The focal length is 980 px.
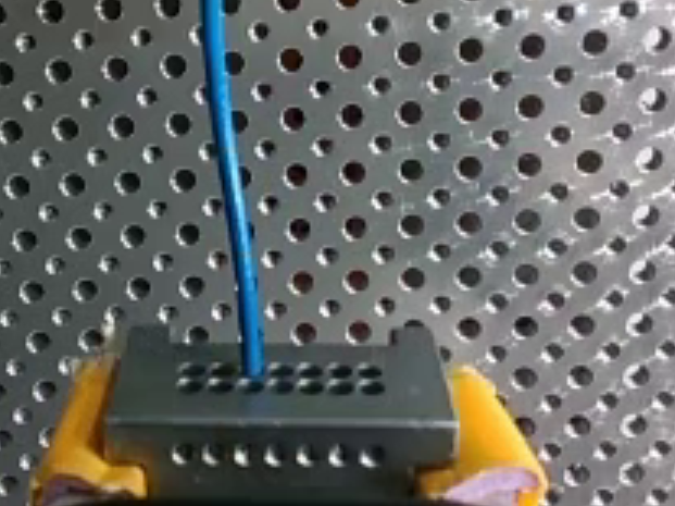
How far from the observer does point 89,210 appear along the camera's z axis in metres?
0.35

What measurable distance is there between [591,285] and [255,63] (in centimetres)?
14.3

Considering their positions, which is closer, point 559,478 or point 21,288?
point 21,288

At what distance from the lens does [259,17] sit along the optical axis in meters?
0.33

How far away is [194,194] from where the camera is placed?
0.34 metres

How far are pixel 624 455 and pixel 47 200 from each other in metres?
0.23

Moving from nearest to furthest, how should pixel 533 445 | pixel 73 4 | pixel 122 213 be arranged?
pixel 73 4, pixel 122 213, pixel 533 445

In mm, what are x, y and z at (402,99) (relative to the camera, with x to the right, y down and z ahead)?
(22, -52, 336)

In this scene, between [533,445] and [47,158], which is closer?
[47,158]

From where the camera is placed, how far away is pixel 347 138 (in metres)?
0.34

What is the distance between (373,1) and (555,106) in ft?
0.23

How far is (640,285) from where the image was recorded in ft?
1.17

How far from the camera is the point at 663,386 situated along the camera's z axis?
0.37 m

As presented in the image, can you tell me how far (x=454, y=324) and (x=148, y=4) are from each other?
15.7cm

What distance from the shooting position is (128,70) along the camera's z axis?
1.091 feet

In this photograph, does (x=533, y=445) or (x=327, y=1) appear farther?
(x=533, y=445)

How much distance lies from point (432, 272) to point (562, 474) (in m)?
0.10

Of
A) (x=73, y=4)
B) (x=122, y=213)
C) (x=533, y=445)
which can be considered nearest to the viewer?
(x=73, y=4)

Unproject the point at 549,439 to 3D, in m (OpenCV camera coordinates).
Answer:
(0.079, 0.070, 0.377)

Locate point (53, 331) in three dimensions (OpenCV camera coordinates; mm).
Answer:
(-106, 29, 361)

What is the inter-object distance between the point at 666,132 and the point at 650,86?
17mm

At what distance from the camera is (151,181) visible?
1.128 ft

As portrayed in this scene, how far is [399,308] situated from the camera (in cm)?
36.0
